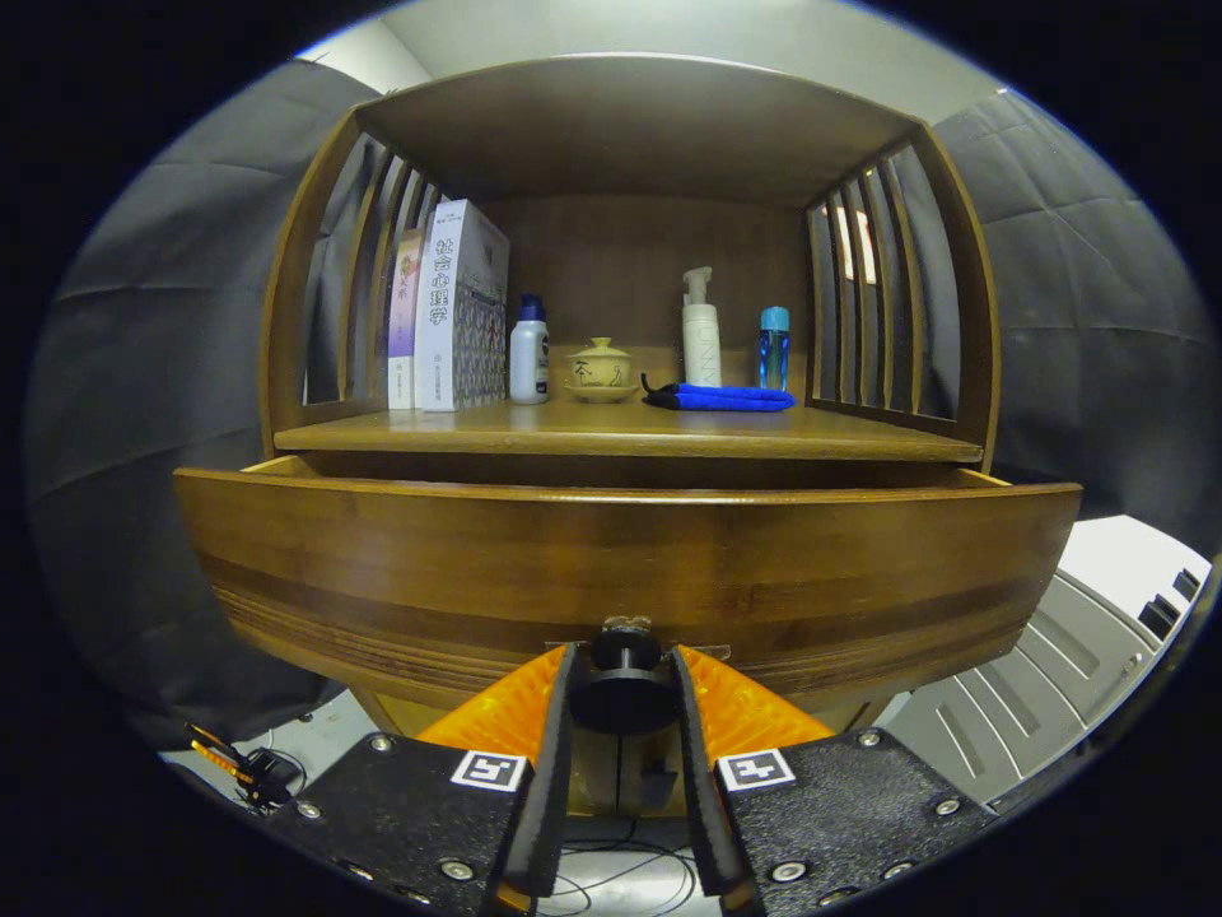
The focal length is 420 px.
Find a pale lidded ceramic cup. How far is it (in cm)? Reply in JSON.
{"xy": [598, 368], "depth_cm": 42.7}
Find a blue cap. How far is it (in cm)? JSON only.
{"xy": [532, 310], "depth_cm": 40.5}
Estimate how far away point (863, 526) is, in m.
0.142
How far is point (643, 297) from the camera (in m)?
0.518
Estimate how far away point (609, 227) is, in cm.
48.9
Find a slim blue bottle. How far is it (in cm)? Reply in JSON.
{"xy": [773, 348], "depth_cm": 45.0}
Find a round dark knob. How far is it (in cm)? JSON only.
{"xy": [625, 688], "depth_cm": 11.4}
